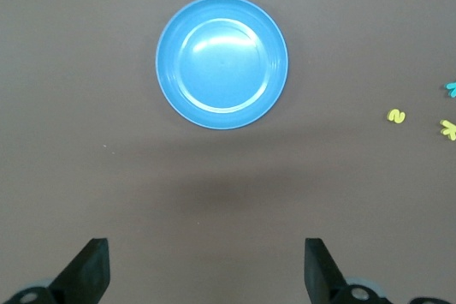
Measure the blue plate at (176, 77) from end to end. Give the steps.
Actual size ≈ 19.8 cm
Opposite edges: (174, 15), (269, 109)
Size in the image = √((269 − 174)² + (109 − 15)²) = 134 px
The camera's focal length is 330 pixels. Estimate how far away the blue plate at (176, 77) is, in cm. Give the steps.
Depth = focal length × actual size ÷ size in the image = 330 × 19.8 ÷ 134 = 48.8 cm
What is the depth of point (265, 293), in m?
0.58
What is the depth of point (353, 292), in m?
0.10
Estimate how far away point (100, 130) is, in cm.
53.7
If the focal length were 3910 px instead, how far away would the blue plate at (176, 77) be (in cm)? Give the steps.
Depth = focal length × actual size ÷ size in the image = 3910 × 19.8 ÷ 134 = 577.7 cm
